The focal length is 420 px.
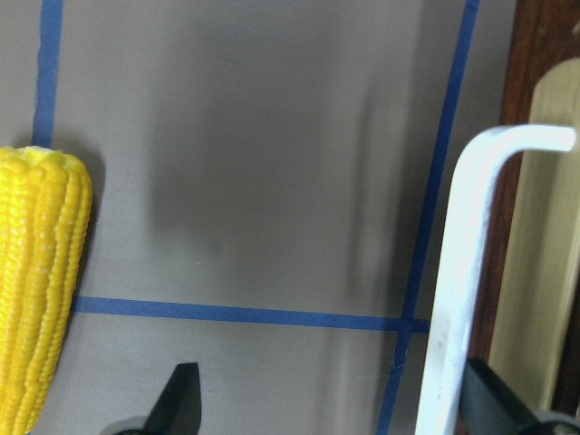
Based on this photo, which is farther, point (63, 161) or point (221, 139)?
point (221, 139)

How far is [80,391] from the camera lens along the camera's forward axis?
0.273 meters

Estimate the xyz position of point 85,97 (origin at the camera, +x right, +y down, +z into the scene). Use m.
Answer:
(-0.117, -0.066, 0.234)

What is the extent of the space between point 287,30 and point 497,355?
206mm

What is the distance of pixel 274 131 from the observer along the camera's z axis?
0.264 meters

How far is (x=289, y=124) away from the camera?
265mm

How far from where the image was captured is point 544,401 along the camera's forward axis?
0.158 meters

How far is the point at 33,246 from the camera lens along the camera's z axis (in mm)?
216

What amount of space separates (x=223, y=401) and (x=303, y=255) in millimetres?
118

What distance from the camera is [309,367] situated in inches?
12.11

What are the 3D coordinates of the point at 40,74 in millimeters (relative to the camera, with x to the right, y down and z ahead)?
(-138, -76, 226)

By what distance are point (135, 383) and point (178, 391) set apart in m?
0.185

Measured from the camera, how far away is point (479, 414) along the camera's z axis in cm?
12.8

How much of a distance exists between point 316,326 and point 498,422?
0.634 feet

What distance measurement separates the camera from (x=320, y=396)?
31.6 cm

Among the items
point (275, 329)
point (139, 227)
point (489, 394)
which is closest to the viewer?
point (489, 394)

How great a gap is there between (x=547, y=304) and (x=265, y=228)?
0.166 m

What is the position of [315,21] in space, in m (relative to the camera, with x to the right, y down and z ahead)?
(0.011, -0.117, 0.254)

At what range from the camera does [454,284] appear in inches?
5.79

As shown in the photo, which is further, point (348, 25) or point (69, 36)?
point (348, 25)

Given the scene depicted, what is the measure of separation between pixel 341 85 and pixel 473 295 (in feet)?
0.546

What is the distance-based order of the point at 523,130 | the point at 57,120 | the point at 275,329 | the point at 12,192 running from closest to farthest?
the point at 523,130 → the point at 12,192 → the point at 57,120 → the point at 275,329

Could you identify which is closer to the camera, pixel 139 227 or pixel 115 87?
pixel 115 87
